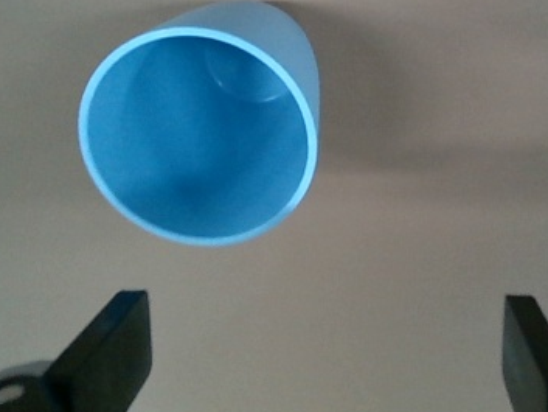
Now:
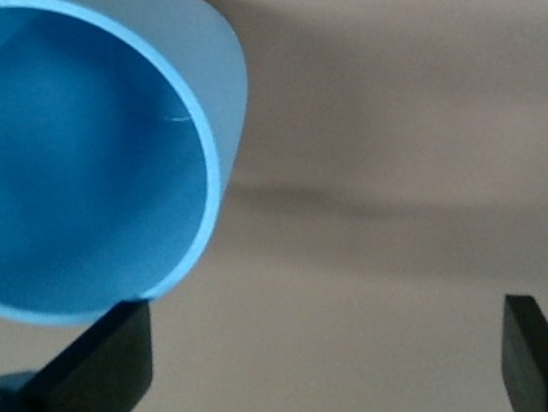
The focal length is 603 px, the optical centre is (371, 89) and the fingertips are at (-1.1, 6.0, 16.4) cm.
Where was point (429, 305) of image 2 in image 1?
[462, 226]
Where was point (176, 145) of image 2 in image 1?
[263, 121]
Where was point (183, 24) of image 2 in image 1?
[274, 30]
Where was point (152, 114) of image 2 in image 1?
[241, 98]
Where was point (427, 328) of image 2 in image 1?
[460, 245]
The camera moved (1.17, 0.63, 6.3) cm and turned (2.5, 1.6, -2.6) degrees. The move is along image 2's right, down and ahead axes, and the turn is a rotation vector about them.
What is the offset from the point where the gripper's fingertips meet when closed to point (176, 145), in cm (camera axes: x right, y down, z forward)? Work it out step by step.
In image 1: (263, 121)
Lens distortion: small
Without the rotation = (263, 121) rotated by (-2.5, -1.6, 2.6) degrees = (243, 142)
Parallax in x = 243 - 176 = 67 px
Pixels from centre = 243 - 371 = -128 px
Depth = (focal length * move right - pixels from centre * move ahead) / parallax = (603 * 1.17 - (-128) * 6.3) / 67 = (705.51 - (-806.4)) / 67 = 1511.91 / 67 = 22.6 cm
Right of the camera = (x - centre x) * depth / focal length = (176 - 371) * 22.6 / 603 = -7.3 cm
Down from the camera = (y - centre y) * depth / focal length = (145 - 89) * 22.6 / 603 = 2.1 cm
Offset = (right, down, depth) - fingertips = (-7.3, 2.1, 22.6) - (-1.1, 6.0, 16.4) = (-6.2, -3.9, 6.2) cm
Between the fingers? no
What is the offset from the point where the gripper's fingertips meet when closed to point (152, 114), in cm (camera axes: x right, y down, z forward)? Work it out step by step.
In image 1: (241, 98)
Lens distortion: small
Without the rotation = (241, 98) rotated by (-2.5, -1.6, 2.6) degrees = (222, 118)
Parallax in x = 222 - 152 = 70 px
Pixels from centre = 222 - 371 = -149 px
Depth = (focal length * move right - pixels from centre * move ahead) / parallax = (603 * 1.17 - (-149) * 6.3) / 70 = (705.51 - (-938.7)) / 70 = 1644.21 / 70 = 23.5 cm
Right of the camera = (x - centre x) * depth / focal length = (152 - 371) * 23.5 / 603 = -8.5 cm
Down from the camera = (y - centre y) * depth / focal length = (114 - 89) * 23.5 / 603 = 1.0 cm
Offset = (right, down, depth) - fingertips = (-8.5, 1.0, 23.5) - (-1.1, 6.0, 16.4) = (-7.4, -5.0, 7.1) cm
Between the fingers? no
